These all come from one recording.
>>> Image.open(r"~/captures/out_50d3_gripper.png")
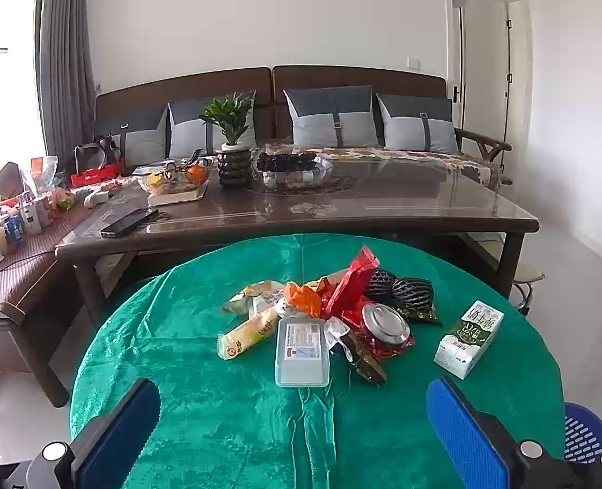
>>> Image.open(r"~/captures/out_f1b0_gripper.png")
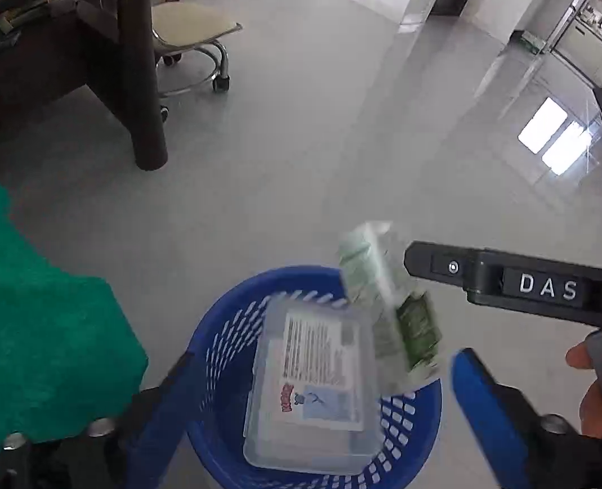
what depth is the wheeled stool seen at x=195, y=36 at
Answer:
About 64.0 centimeters.
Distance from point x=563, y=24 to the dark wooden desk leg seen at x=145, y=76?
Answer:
About 430.9 centimeters.
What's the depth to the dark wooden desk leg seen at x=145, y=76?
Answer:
About 51.4 centimeters.
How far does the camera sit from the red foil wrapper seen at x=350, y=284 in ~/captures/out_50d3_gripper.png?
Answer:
About 40.0 centimeters.
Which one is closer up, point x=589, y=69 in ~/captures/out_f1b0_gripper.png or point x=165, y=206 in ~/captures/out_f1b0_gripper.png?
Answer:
Point x=165, y=206 in ~/captures/out_f1b0_gripper.png.
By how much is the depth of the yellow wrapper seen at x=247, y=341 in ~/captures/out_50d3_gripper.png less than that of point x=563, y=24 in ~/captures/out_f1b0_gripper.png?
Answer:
202.8 centimeters.
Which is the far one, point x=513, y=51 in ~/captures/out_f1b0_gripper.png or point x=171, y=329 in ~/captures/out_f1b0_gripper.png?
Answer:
Point x=513, y=51 in ~/captures/out_f1b0_gripper.png.
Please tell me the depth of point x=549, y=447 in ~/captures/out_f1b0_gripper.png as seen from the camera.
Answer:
About 5.3 centimeters.
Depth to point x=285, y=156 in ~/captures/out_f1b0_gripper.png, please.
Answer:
About 78.2 centimeters.
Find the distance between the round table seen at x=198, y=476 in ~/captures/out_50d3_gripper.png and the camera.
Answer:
About 23.4 centimeters.
